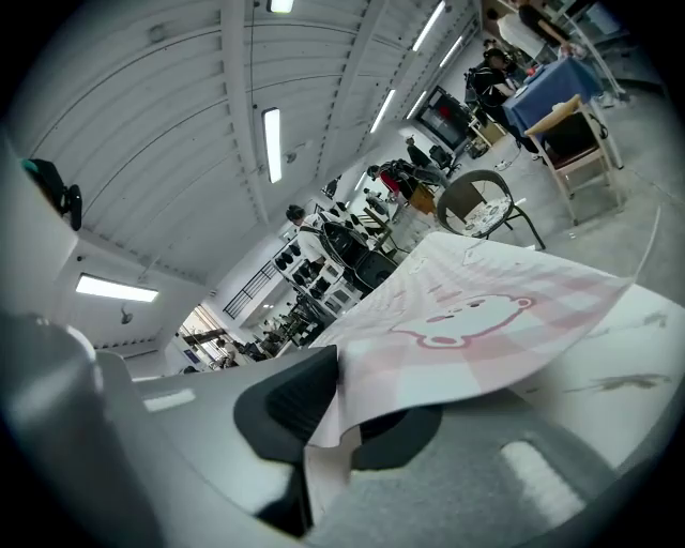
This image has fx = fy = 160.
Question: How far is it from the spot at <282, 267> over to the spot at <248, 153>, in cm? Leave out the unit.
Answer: 180.8

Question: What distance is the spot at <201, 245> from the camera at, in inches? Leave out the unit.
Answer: 85.9

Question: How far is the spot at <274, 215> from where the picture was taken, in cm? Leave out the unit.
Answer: 333.3

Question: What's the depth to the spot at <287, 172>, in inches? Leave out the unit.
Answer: 107.0

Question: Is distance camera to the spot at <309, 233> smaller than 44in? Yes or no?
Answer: No

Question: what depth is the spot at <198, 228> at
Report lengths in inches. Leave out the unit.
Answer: 74.9

